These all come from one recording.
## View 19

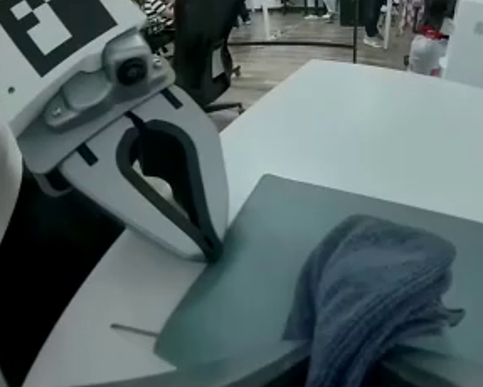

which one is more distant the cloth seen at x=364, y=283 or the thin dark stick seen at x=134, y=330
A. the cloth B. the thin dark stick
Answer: B.
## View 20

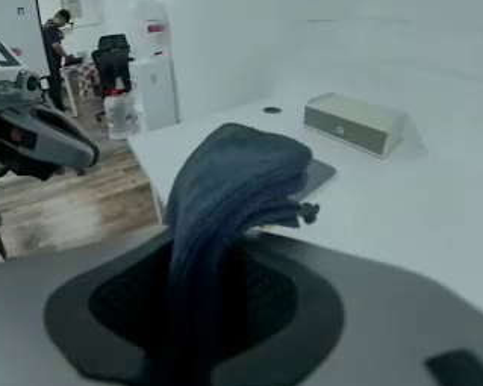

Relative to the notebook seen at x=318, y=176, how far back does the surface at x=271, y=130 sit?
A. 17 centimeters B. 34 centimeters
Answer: A.
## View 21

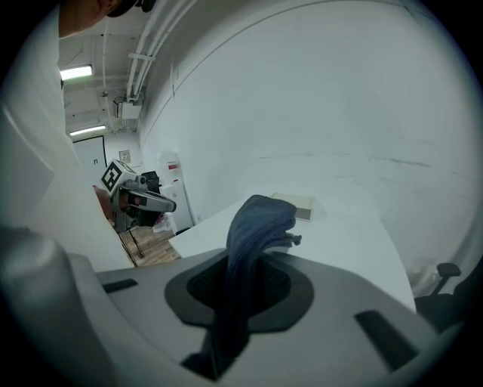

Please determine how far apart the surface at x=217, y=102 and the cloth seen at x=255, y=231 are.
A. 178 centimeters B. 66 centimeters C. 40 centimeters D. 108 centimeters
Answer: D.
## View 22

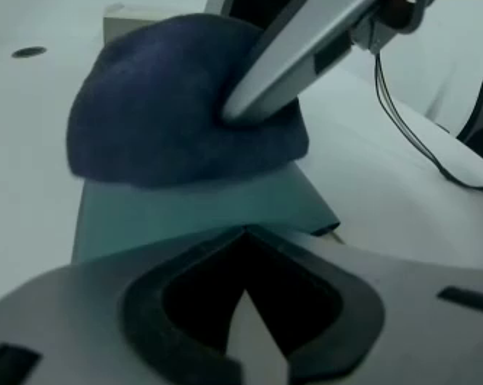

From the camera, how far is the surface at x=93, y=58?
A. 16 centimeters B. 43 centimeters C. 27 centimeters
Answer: C.
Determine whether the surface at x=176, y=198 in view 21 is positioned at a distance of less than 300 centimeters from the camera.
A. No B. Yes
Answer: B.
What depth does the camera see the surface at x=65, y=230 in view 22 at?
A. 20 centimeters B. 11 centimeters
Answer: B.
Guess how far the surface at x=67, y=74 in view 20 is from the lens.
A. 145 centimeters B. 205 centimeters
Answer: B.
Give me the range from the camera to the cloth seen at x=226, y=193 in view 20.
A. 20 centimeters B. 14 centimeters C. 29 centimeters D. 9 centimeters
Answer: D.
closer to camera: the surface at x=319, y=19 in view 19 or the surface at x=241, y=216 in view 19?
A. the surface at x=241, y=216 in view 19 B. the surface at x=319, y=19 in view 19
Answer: A.
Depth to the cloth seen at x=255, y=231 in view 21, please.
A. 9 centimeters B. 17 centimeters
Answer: A.
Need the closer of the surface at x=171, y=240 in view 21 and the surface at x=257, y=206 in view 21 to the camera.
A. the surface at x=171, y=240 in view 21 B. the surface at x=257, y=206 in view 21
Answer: B.
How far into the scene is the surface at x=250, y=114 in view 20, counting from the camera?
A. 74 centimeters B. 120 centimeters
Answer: A.
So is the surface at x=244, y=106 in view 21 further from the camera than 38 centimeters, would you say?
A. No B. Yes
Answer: B.
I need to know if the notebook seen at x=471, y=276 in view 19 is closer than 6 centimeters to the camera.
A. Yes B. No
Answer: B.
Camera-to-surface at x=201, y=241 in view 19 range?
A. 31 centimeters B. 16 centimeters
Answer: B.
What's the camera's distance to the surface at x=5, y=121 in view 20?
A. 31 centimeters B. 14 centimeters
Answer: B.
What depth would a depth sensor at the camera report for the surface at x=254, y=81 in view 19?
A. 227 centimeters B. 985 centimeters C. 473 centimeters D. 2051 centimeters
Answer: A.
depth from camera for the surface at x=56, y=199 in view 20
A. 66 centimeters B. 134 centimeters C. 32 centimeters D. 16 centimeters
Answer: B.
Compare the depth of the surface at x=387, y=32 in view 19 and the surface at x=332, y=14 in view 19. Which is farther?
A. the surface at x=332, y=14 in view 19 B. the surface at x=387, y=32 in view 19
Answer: A.
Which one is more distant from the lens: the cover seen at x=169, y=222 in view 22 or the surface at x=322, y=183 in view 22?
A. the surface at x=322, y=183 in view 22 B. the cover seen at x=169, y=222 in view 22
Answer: A.
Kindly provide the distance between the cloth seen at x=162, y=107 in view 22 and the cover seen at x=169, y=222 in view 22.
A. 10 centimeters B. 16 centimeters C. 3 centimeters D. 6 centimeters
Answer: D.
